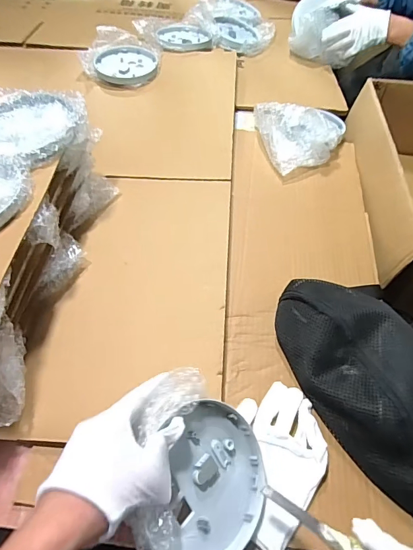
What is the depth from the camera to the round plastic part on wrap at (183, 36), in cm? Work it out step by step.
Edge pixels: (155, 37), (211, 37)
Physical span across the view ≈ 13.9 cm
Span in pixels = 211 - 155 = 56 px
Focal length ≈ 380 px
Depth = focal length * physical span / span in pixels = 380 * 13.9 / 56 = 94.3 cm
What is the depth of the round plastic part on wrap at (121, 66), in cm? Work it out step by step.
Edge pixels: (93, 65), (158, 65)
Physical span across the view ≈ 14.4 cm
Span in pixels = 158 - 93 = 65 px
Depth = focal length * physical span / span in pixels = 380 * 14.4 / 65 = 84.2 cm
